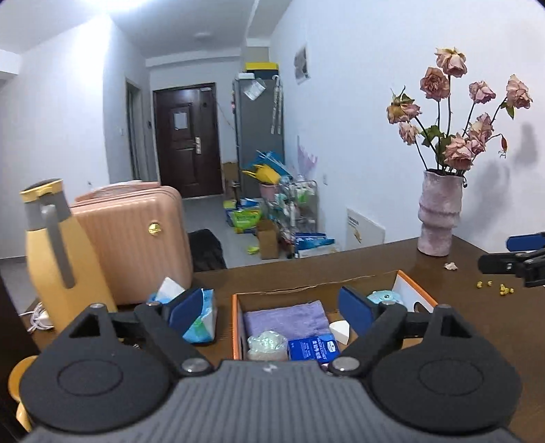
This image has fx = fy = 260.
- What's the camera depth reading for the spot at pixel (194, 74)? (Unit: feet)
- 12.6 feet.
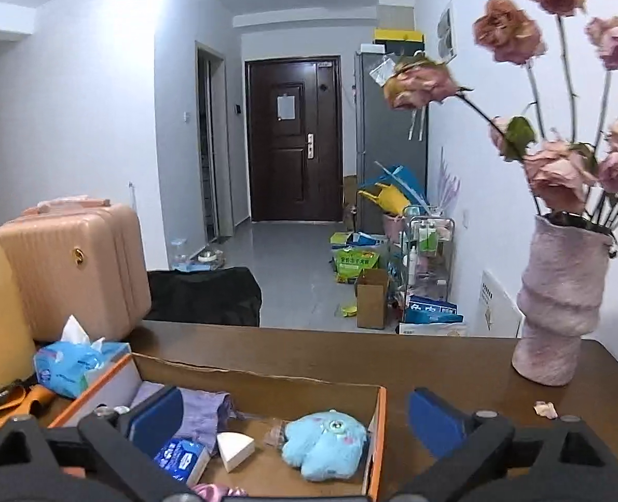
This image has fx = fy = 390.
- What's the camera depth reading for the spot at pixel (223, 330)? (Unit: feet)
- 2.1 feet.
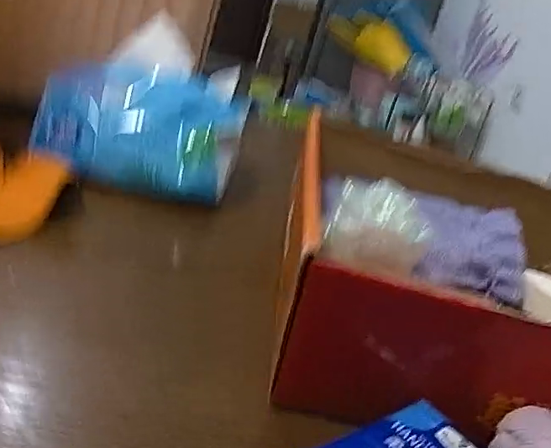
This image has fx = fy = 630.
- What's the camera depth reading for the spot at pixel (528, 60)? (Unit: feet)
- 6.0 feet.
